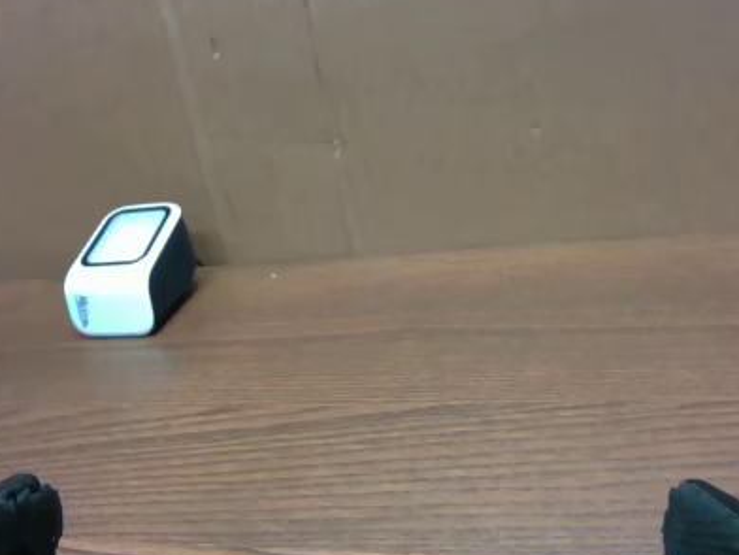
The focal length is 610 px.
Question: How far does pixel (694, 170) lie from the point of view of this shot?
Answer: 557 mm

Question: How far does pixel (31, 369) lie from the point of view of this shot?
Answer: 544 mm

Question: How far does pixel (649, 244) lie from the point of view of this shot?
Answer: 574 mm

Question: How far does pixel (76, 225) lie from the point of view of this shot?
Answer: 722 mm

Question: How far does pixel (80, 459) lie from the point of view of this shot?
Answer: 414 mm

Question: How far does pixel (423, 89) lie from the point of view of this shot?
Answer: 573 mm

